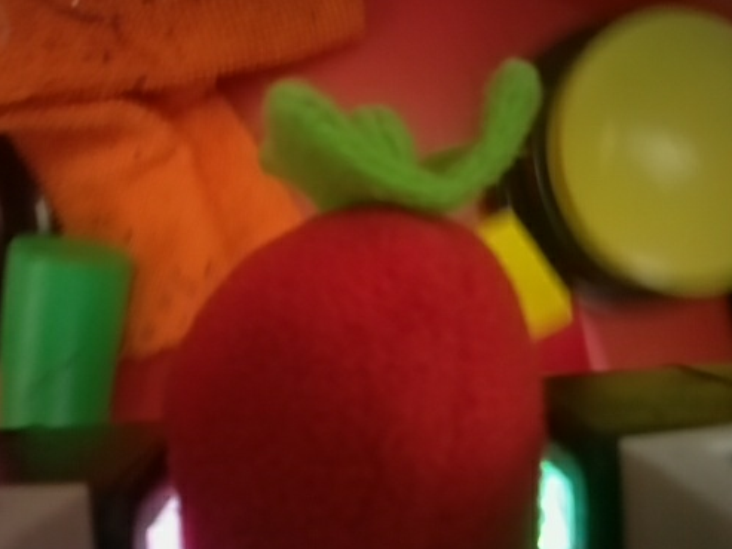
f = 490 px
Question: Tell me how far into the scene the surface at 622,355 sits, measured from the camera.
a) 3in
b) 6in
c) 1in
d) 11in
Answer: b

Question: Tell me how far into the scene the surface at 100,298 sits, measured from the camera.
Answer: 5in

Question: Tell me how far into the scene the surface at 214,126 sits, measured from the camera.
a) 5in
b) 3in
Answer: a

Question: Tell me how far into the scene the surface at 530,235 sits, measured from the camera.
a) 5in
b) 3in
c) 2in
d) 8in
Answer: a

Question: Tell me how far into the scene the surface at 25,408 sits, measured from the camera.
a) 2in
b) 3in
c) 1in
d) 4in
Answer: d

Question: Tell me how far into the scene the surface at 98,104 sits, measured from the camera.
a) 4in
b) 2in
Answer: a

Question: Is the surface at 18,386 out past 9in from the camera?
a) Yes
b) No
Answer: b

